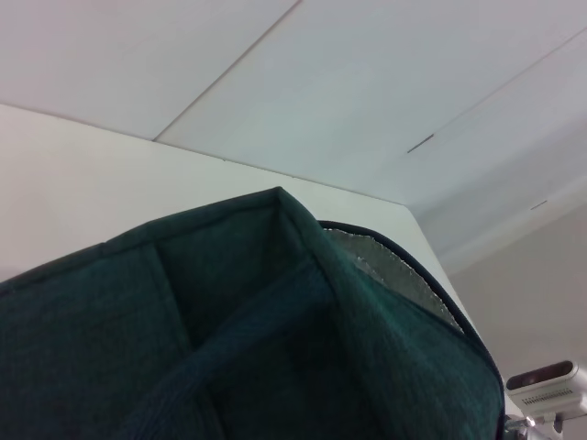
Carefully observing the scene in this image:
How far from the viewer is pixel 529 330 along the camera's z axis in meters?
1.526

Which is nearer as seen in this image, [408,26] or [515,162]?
[408,26]

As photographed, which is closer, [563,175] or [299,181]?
[299,181]

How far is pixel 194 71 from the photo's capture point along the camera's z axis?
462 millimetres

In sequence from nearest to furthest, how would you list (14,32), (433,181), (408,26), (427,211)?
1. (14,32)
2. (408,26)
3. (433,181)
4. (427,211)

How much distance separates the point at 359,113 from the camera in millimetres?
625

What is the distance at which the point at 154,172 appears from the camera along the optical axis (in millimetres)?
506

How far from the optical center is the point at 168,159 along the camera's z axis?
531 mm

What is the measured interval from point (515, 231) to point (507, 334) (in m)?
0.293

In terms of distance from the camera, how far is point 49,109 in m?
0.437

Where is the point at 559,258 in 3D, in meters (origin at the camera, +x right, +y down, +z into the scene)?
(0.730, 0.096, 1.521)

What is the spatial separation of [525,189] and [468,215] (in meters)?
0.126

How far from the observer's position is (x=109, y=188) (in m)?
0.451

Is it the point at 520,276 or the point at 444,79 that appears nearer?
the point at 444,79

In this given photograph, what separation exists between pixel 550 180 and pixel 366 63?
80.5cm

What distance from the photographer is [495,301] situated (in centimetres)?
158.6

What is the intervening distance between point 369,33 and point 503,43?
0.195 m

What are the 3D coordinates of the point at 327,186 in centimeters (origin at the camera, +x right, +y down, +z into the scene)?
(5.5, -5.0, 77.7)

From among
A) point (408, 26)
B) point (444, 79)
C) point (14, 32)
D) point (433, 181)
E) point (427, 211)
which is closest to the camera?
point (14, 32)

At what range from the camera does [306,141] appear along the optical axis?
639 millimetres

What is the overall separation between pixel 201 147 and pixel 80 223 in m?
0.188

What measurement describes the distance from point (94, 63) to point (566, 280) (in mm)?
1428

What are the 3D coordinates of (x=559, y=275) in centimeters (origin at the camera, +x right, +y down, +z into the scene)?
(72.6, 14.2, 151.4)
